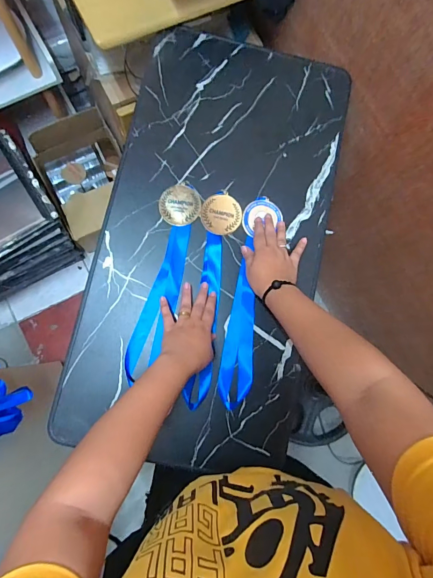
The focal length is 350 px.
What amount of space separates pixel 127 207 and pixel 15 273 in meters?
0.69

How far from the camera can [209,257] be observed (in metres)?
0.64

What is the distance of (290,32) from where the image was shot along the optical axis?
0.81 meters

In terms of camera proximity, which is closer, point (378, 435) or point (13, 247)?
point (378, 435)

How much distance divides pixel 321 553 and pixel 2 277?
3.790 ft

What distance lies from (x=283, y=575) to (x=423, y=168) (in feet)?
2.28

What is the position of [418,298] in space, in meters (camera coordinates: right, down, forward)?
(0.505, 0.023, 0.881)

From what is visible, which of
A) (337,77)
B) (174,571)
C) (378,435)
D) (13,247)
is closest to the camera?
(174,571)

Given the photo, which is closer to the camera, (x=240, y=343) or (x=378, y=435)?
(x=378, y=435)

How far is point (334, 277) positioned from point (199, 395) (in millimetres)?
776

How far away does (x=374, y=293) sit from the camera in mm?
1058

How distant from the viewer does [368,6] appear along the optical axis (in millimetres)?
612

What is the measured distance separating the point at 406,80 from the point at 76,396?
30.71 inches

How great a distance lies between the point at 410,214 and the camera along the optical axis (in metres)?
0.76

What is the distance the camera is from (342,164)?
0.87 metres

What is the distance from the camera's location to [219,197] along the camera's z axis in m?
0.65

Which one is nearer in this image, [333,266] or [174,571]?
[174,571]

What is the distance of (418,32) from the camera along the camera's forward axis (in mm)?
556

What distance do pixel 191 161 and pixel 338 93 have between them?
0.33 metres

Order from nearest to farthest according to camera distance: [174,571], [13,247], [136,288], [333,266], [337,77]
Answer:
[174,571], [136,288], [337,77], [13,247], [333,266]

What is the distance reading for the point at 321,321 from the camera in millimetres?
455

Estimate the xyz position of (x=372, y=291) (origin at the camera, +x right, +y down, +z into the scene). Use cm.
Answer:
(47.1, 0.8, 106.2)

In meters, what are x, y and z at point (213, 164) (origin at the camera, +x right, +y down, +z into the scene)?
(-0.006, -0.232, 0.661)
